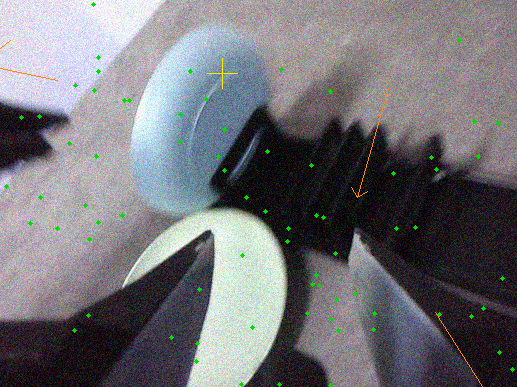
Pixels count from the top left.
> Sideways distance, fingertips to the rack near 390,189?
103 mm right.
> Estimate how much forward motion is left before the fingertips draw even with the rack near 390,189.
About 255 mm.
